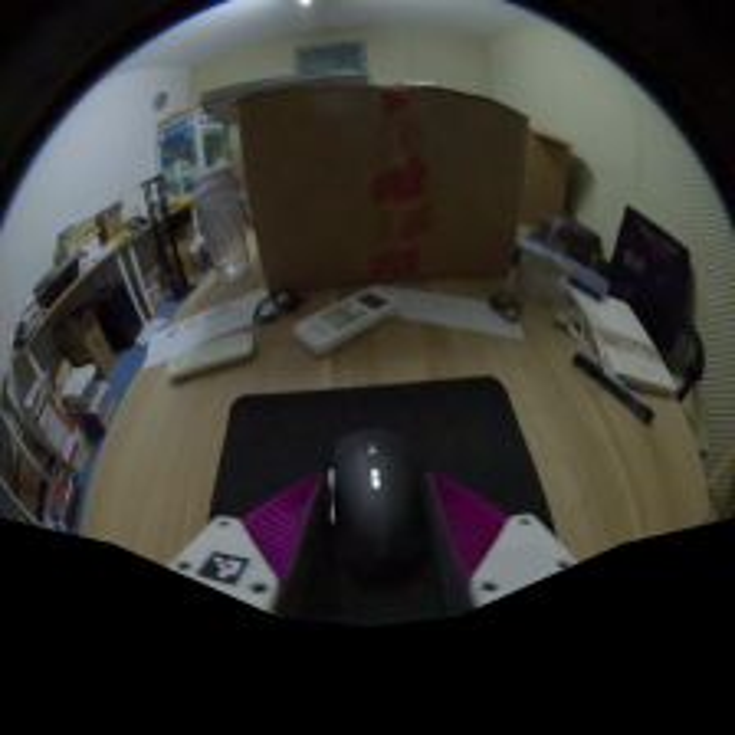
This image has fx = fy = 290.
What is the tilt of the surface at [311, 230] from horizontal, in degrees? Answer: 88°
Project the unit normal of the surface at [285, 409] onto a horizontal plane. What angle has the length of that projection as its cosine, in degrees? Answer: 88°
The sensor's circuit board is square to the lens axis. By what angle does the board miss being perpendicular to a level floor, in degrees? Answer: 43°
